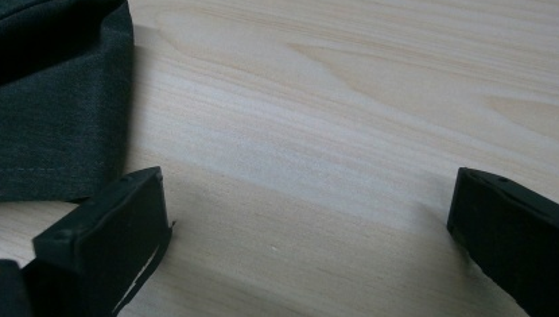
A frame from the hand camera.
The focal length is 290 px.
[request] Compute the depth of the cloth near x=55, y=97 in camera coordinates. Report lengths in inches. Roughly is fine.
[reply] Approximately 4in.
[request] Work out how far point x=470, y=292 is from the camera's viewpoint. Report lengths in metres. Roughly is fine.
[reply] Approximately 0.09m.
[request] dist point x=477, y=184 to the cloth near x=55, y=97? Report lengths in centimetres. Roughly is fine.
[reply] Approximately 14cm.
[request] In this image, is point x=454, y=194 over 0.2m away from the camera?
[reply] Nope.
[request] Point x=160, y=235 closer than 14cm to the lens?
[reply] Yep.
